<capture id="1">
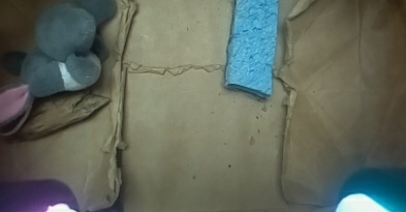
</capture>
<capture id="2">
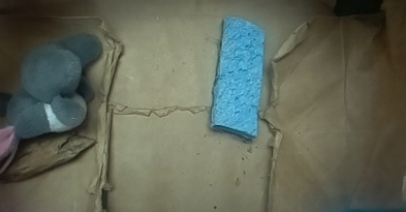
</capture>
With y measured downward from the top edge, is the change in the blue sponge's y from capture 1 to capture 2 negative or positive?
Positive.

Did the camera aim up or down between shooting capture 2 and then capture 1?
Down.

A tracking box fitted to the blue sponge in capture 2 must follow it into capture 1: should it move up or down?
Up.

